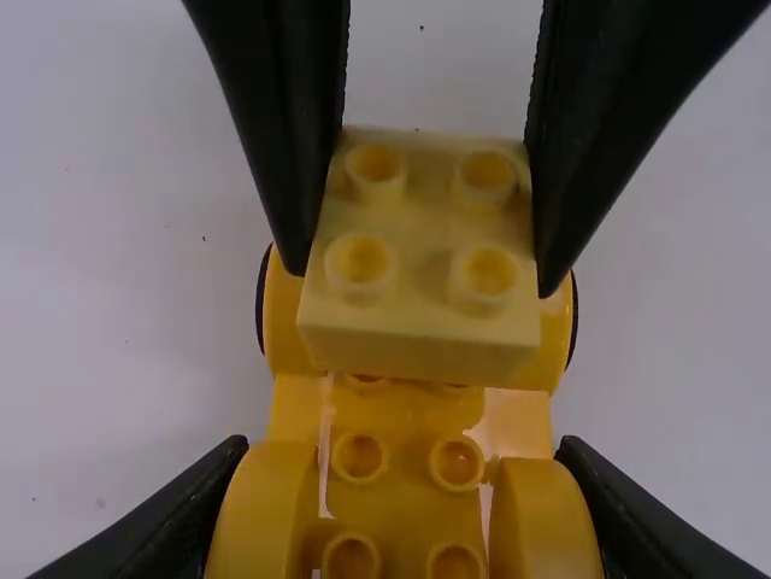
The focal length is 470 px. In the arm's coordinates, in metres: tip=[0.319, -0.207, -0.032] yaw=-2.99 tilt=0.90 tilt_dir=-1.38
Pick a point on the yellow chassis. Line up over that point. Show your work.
Yellow chassis: at (406, 501)
Spot straight below the gripper: (398, 465)
Gap right in the picture ≈ 0.002 m
Gap up in the picture ≈ -0.007 m
Picture right, in the arm's axes = (cos(yaw), sin(yaw)) = (cos(-2.99), sin(-2.99)) = (-0.989, -0.151)
Picture up, in the arm's axes = (-sin(yaw), cos(yaw)) = (0.151, -0.989)
Move = gap right × picture right + gap up × picture up = 0.002 × (-0.989, -0.151) + (-0.007) × (0.151, -0.989) = (-0.003, 0.007) m
Goal = tip + move = (0.319, -0.207) + (-0.003, 0.007) = (0.316, -0.200) m
Length of the move = √((-0.003)² + 0.007²) = 0.008 m
Lined up before moving (within 0.02 m)? 0.008 < 0.02, so yes
